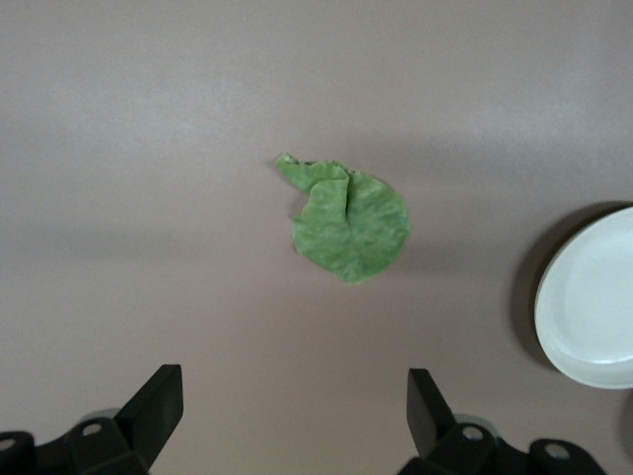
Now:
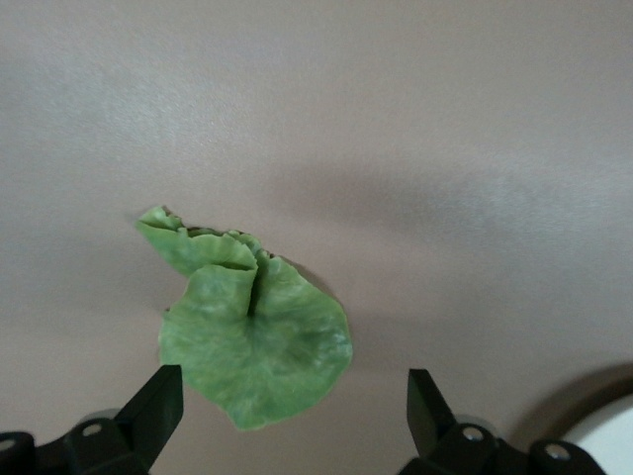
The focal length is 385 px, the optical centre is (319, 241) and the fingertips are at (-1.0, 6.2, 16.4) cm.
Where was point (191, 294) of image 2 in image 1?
[313, 200]
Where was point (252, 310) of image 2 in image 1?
[347, 206]
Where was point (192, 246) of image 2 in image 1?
[310, 171]
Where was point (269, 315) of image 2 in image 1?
[358, 207]
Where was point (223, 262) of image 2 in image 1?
[328, 178]
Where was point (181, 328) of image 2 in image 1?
[306, 225]
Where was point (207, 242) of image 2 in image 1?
[318, 167]
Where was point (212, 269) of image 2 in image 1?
[323, 183]
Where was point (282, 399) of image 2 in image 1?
[372, 260]
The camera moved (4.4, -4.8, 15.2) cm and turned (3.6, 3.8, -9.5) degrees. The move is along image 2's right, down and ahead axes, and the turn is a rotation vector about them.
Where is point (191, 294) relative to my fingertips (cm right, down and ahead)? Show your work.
Match in image 1: (313, 200)
Lens distortion: small
Without the rotation = (313, 200) rotated by (-3.6, -3.8, 9.5) degrees = (292, 222)
Shift in x = 292 - 191 = 101 px
Pixels from centre = 292 - 319 = -27 px
Depth = (focal length · move right - pixels from centre · move ahead) / shift = (385 · 4.4 - (-27) · 15.2) / 101 = (1694 - (-410.4)) / 101 = 2104.4 / 101 = 20.8 cm
Right of the camera = (x - centre x) · depth / focal length = (191 - 319) · 20.8 / 385 = -6.9 cm
Down from the camera = (y - centre y) · depth / focal length = (294 - 241) · 20.8 / 385 = 2.9 cm
From the fingertips = (right, down, depth) - fingertips = (-6.9, 2.9, 20.8) - (-1.0, 6.2, 16.4) = (-5.9, -3.3, 4.4) cm
Between the fingers? no
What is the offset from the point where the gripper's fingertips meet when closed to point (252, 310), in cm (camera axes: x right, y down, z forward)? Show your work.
Match in image 1: (347, 206)
Lens distortion: small
Without the rotation = (347, 206) rotated by (-3.6, -3.8, 9.5) degrees = (325, 233)
Shift in y = 233 - 310 = -77 px
Pixels from centre = 233 - 241 = -8 px
Depth = (focal length · move down - pixels from centre · move ahead) / shift = (385 · (-4.8) - (-8) · 15.2) / (-77) = (-1848 - (-121.6)) / (-77) = -1726.4 / (-77) = 22.4 cm
Right of the camera = (x - centre x) · depth / focal length = (252 - 319) · 22.4 / 385 = -3.9 cm
Down from the camera = (y - centre y) · depth / focal length = (310 - 241) · 22.4 / 385 = 4.0 cm
From the fingertips = (right, down, depth) - fingertips = (-3.9, 4.0, 22.4) - (-1.0, 6.2, 16.4) = (-2.9, -2.2, 6.0) cm
Between the fingers? no
